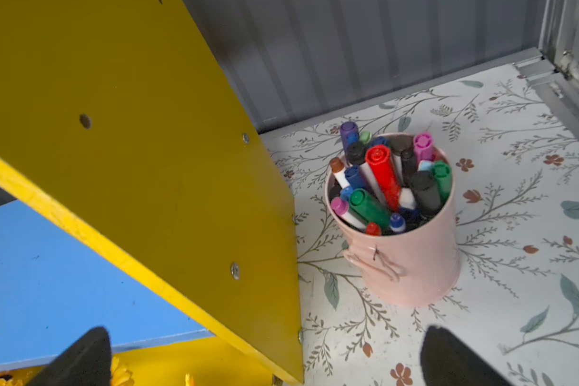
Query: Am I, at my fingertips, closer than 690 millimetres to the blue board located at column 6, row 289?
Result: Yes
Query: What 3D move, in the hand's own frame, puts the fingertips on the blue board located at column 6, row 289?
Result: 262 millimetres to the left; 154 millimetres down; 164 millimetres forward
